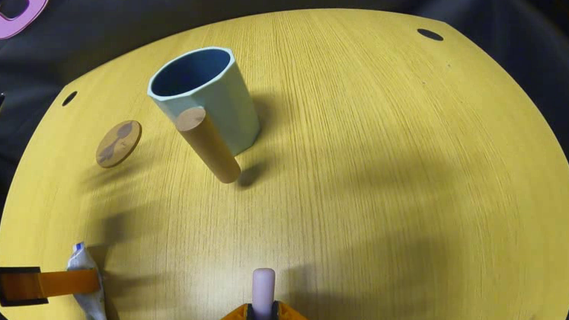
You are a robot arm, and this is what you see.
lens-to-round cork coaster seen at column 118, row 143 distance (cm):
28
estimated depth of the toothbrush seen at column 263, row 288 (cm):
12
the spot at column 348, row 156 z-depth (cm):
22
